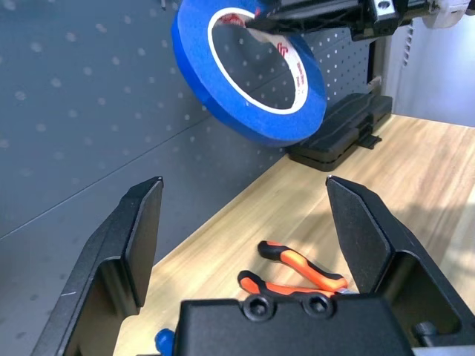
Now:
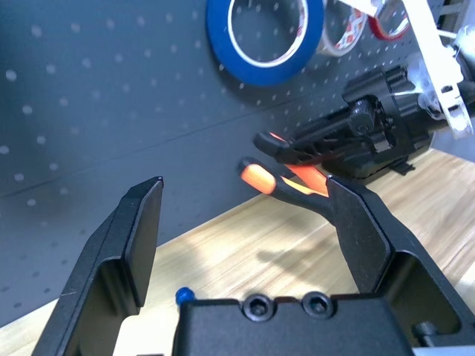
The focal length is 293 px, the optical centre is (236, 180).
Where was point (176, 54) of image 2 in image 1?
[93, 77]
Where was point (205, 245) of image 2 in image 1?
[181, 272]
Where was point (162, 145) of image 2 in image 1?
[105, 180]
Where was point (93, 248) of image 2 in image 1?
on the gripper
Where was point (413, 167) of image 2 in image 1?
[380, 139]
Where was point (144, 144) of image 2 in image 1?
[83, 183]
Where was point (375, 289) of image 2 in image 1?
on the gripper
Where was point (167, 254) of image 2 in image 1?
hidden
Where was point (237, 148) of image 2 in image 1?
[192, 162]
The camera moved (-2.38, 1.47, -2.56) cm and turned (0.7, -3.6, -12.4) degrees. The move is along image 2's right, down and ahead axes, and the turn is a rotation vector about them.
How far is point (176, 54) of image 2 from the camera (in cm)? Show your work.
In image 1: (93, 77)
Lens distortion: small
Without the rotation = (93, 77) rotated by (-0.7, 3.6, 12.4) degrees = (140, 58)
Shift in x = 140 - 176 = -36 px
Pixels from centre = 140 - 236 = -96 px
Depth = (focal length * move right - pixels from centre * move ahead) / shift = (293 * (-2.38) - (-96) * (-2.56)) / (-36) = (-697.34 - 245.76) / (-36) = -943.1 / (-36) = 26.2 cm
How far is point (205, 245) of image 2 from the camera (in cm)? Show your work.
In image 1: (181, 272)
Lens distortion: small
Without the rotation = (181, 272) rotated by (-0.7, 3.6, 12.4) degrees = (181, 263)
Shift in x = 181 - 205 = -24 px
Pixels from centre = 181 - 236 = -55 px
Depth = (focal length * move right - pixels from centre * move ahead) / shift = (293 * (-2.38) - (-55) * (-2.56)) / (-24) = (-697.34 - 140.8) / (-24) = -838.14 / (-24) = 34.9 cm
